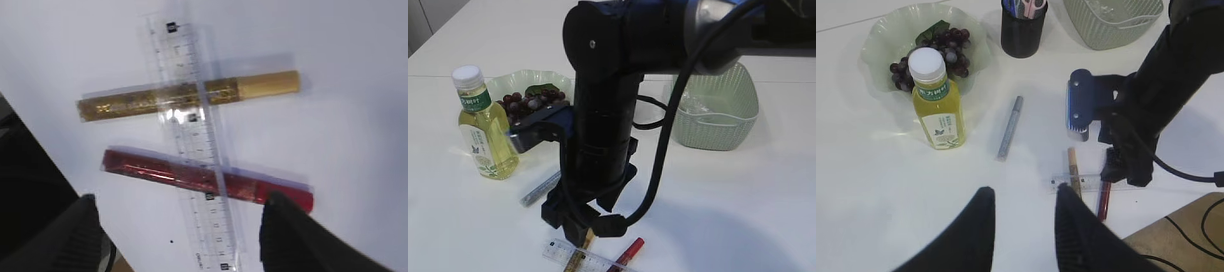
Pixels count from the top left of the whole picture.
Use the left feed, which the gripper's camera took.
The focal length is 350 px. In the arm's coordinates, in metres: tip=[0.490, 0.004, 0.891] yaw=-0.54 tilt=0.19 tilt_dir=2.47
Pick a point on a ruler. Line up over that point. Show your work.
Ruler: at (193, 143)
Going straight down, the gripper lands at: (203, 117)
Error right in the image ≈ -0.006 m
Error up in the image ≈ -0.017 m
Image right, in the arm's axes = (cos(yaw), sin(yaw)) = (cos(-0.54), sin(-0.54)) = (0.858, -0.514)
Image up, in the arm's axes = (-sin(yaw), cos(yaw)) = (0.514, 0.858)
Move = error right * image right + error up * image up = -0.006 * (0.858, -0.514) + (-0.017) * (0.514, 0.858) = (-0.014, -0.012) m
New position = tip + move = (0.490, 0.004) + (-0.014, -0.012) = (0.476, -0.008) m
Length of the move = sqrt((-0.014)^2 + (-0.012)^2) = 0.018 m
Already lined up (within 0.02 m)? 0.018 < 0.02, so yes
